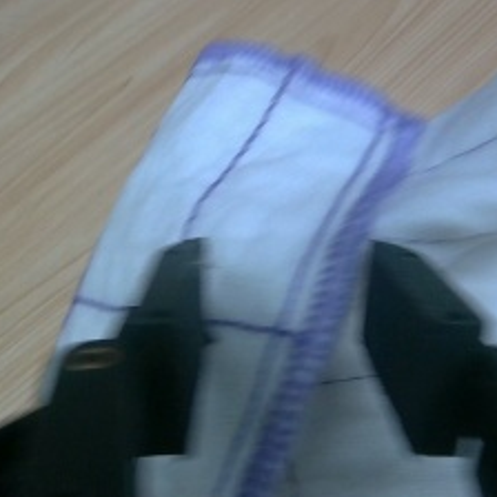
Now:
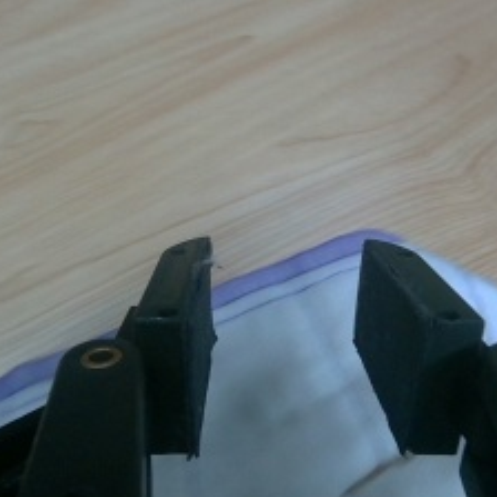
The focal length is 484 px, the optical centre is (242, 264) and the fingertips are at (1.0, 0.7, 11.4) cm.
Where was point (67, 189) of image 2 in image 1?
out of view
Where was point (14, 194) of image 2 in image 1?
out of view
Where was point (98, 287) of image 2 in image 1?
[8, 332]
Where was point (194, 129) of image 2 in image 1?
[84, 174]
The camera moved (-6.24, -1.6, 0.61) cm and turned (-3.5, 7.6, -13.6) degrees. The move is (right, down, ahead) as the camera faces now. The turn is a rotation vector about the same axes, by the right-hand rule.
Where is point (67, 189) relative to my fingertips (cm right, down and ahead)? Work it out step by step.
Match in image 1: out of view, so can't triangulate
Estimated depth ~ 17.1 cm
Right of the camera = (x - centre x) * depth / focal length = (67 - 242) * 17.1 / 484 = -6.2 cm
Down from the camera = (y - centre y) * depth / focal length = (189 - 264) * 17.1 / 484 = -2.6 cm
Offset = (right, down, depth) - fingertips = (-6.2, -2.6, 17.1) - (1.0, 0.7, 11.4) = (-7.2, -3.3, 5.7) cm
Between the fingers? no
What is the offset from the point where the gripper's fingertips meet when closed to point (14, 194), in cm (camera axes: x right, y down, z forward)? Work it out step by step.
Match in image 1: out of view, so can't triangulate
Estimated depth ~ 16.9 cm
Right of the camera = (x - centre x) * depth / focal length = (14 - 242) * 16.9 / 484 = -8.0 cm
Down from the camera = (y - centre y) * depth / focal length = (194 - 264) * 16.9 / 484 = -2.4 cm
Offset = (right, down, depth) - fingertips = (-8.0, -2.4, 16.9) - (1.0, 0.7, 11.4) = (-9.0, -3.1, 5.5) cm
Between the fingers? no
